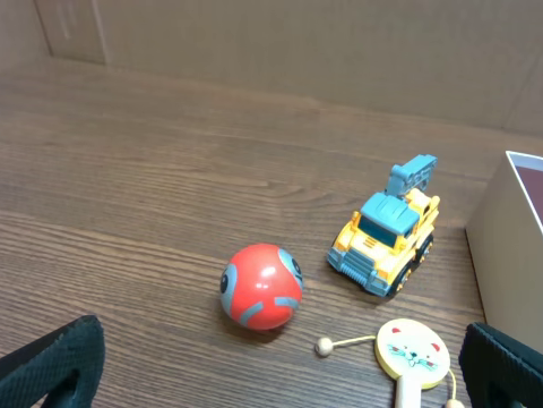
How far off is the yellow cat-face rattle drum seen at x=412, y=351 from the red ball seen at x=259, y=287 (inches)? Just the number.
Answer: 4.6
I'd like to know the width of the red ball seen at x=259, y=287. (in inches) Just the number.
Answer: 2.1
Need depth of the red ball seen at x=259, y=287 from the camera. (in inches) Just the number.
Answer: 9.2
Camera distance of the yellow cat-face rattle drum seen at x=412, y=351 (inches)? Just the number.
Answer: 10.0
